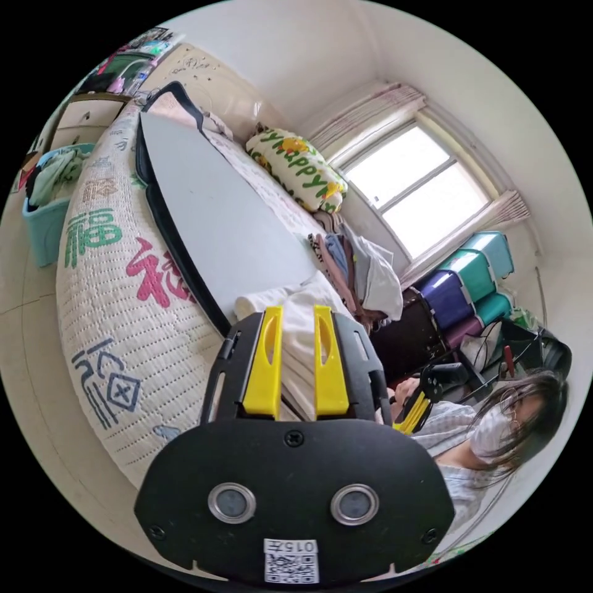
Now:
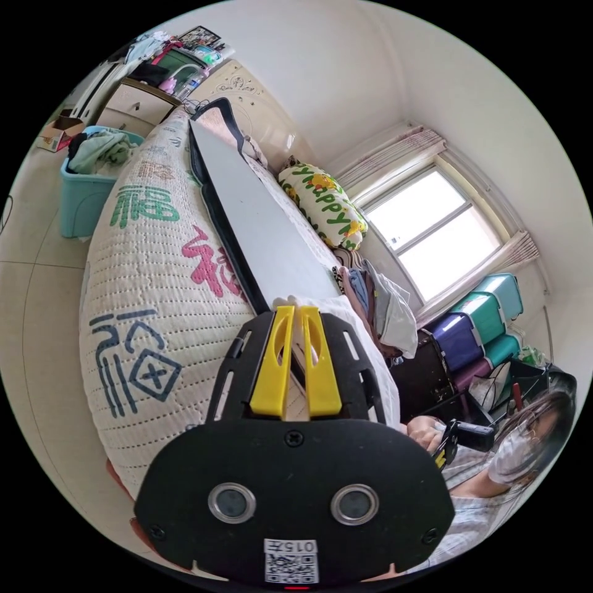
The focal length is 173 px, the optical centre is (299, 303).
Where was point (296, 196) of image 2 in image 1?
[267, 163]
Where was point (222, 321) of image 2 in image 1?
[170, 331]
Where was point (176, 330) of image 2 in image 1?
[131, 351]
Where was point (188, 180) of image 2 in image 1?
[132, 185]
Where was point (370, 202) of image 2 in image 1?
[348, 161]
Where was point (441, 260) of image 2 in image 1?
[427, 217]
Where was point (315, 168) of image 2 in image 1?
[285, 132]
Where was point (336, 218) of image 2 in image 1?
[312, 181]
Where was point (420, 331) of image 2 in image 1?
[407, 290]
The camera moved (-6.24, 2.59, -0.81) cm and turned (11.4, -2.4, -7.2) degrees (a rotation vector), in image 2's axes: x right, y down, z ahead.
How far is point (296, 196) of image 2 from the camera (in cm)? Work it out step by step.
Same point in image 1: (267, 163)
Lens distortion: too large to triangulate
Estimated depth ≈ 154.8 cm
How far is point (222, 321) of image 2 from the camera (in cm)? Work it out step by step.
Same point in image 1: (170, 331)
Lens distortion: too large to triangulate
Estimated depth ≈ 16.5 cm
